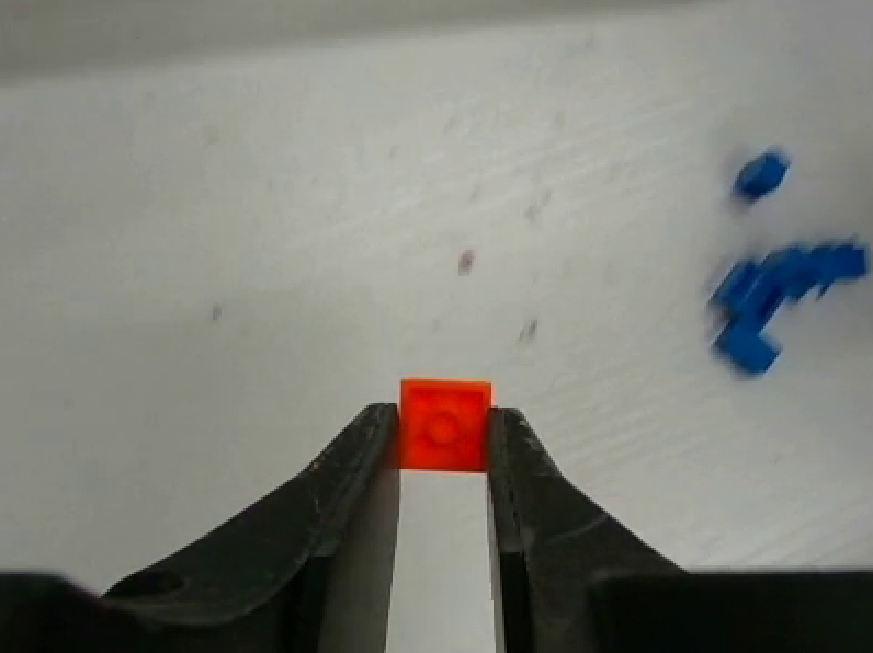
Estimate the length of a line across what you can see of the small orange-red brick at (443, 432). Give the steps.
Real span: about 1.6 cm
Edge pixels: (442, 469), (446, 379)
Apparent span = sqrt((446 - 442)^2 + (469 - 379)^2) = 90 px
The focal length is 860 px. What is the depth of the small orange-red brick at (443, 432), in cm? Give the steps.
Depth = focal length * real span / apparent span = 860 * 1.6 / 90 = 15.3 cm
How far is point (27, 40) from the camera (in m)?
0.229
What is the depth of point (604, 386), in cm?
24.8
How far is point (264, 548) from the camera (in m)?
0.084
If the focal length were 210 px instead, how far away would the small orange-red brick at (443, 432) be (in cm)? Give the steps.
Depth = focal length * real span / apparent span = 210 * 1.6 / 90 = 3.7 cm
